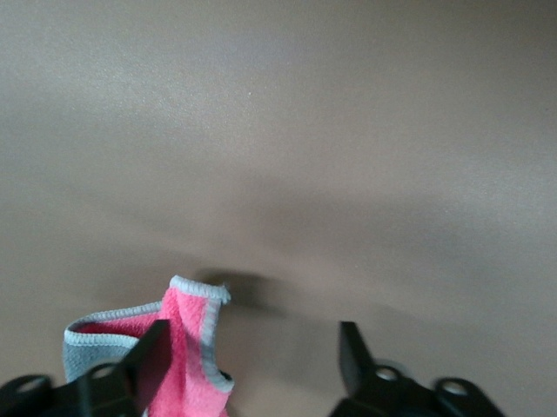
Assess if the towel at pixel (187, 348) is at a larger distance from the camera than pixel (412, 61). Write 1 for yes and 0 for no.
0
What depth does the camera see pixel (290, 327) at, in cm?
20.1
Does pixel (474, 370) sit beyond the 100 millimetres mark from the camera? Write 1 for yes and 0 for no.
1
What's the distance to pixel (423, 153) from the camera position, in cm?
18.5
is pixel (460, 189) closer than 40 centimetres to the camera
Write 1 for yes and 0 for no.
1
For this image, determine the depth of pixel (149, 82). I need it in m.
0.185
